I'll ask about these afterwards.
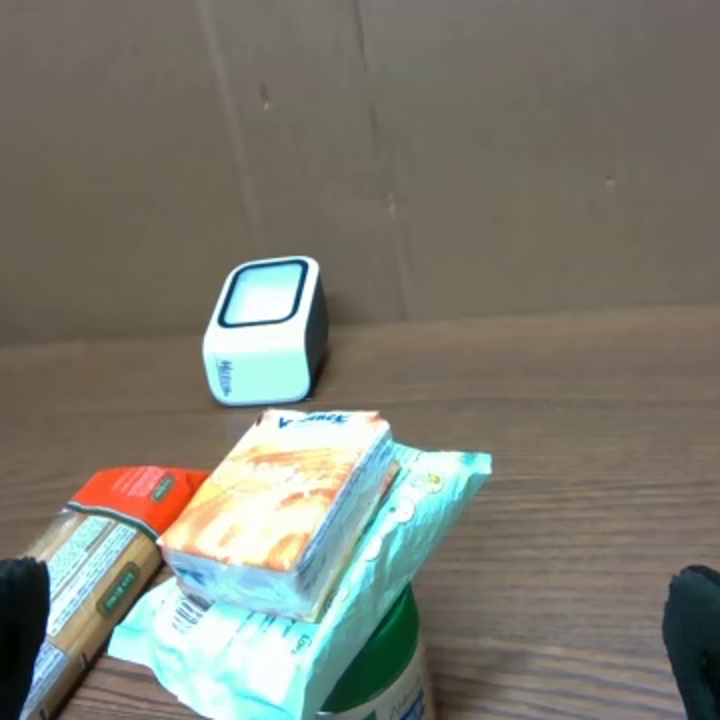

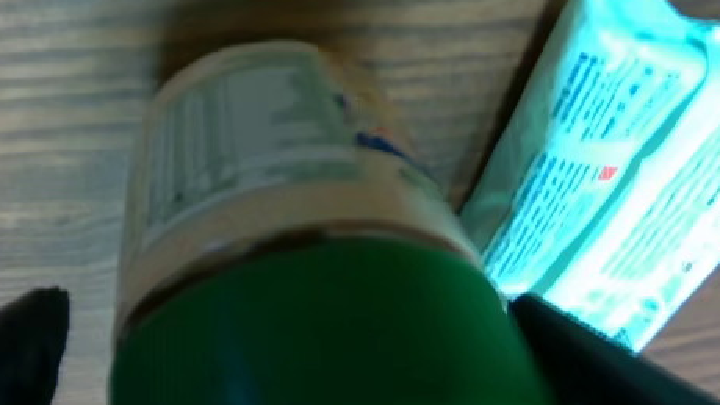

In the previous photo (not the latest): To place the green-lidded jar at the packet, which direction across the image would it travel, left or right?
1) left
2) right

1) left

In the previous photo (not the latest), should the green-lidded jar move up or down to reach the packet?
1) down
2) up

2) up

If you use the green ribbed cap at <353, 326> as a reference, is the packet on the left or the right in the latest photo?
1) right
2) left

1) right

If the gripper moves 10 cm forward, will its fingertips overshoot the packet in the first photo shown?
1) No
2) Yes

2) Yes

